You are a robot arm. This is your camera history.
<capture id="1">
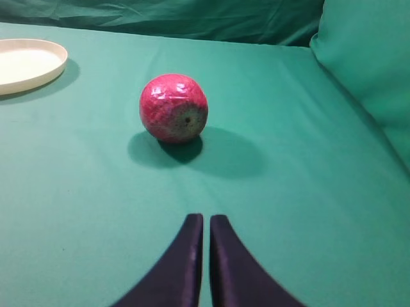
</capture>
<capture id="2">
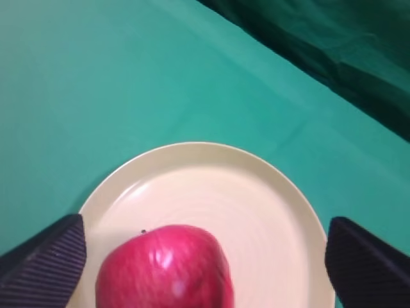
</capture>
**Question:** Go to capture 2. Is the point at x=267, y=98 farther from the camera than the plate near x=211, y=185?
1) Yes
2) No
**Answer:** 1

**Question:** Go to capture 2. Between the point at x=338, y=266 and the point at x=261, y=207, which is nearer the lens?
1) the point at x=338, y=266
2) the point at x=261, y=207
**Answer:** 1

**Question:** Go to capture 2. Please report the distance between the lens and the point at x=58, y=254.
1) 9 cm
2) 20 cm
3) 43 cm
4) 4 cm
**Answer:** 1

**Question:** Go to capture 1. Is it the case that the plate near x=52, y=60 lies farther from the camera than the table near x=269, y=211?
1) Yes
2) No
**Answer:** 1

